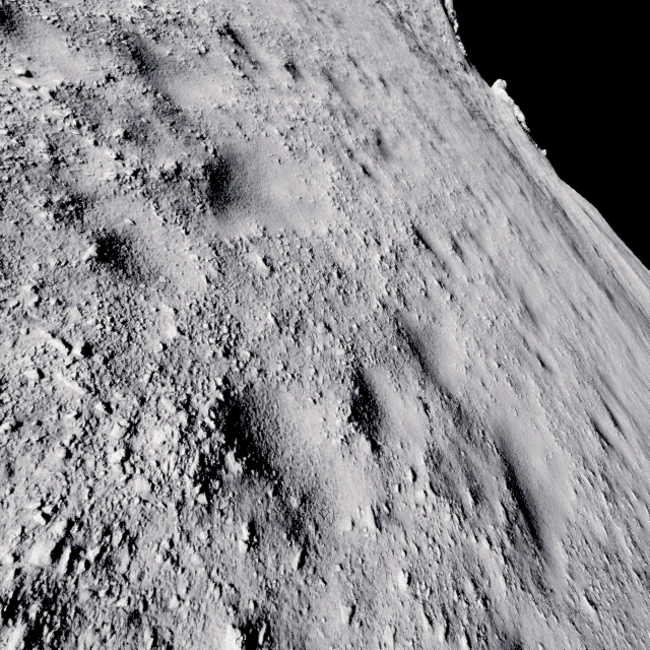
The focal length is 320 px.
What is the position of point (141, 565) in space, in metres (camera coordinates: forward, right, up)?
(1.33, -0.75, -0.98)

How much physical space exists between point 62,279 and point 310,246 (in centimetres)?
209

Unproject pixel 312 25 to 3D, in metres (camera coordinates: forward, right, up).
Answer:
(7.43, -0.29, 6.83)

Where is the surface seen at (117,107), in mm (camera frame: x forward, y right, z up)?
(2756, -1761, 1847)

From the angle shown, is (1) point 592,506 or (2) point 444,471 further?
(1) point 592,506

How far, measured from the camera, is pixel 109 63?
301 centimetres

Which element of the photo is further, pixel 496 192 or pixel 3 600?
pixel 496 192

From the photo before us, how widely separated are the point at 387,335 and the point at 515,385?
7.27 ft

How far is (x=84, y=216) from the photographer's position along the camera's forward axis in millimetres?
2033

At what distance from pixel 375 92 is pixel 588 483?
8466 millimetres

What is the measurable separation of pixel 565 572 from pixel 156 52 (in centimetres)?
657

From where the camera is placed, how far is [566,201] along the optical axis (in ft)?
69.8

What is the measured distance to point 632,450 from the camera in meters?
5.47

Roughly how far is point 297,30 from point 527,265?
713 centimetres

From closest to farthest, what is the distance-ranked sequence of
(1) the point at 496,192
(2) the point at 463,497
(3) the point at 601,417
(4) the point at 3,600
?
1. (4) the point at 3,600
2. (2) the point at 463,497
3. (3) the point at 601,417
4. (1) the point at 496,192

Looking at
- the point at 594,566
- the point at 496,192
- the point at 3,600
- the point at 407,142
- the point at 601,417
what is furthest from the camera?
the point at 496,192

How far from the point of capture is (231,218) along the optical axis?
2826 mm

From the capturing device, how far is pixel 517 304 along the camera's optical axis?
5.96 m

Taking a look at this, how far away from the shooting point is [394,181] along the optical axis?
554cm

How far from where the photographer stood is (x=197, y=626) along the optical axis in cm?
133

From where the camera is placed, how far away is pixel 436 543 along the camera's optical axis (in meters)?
2.24

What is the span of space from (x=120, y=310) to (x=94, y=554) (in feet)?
3.82

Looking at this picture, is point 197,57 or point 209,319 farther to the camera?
point 197,57
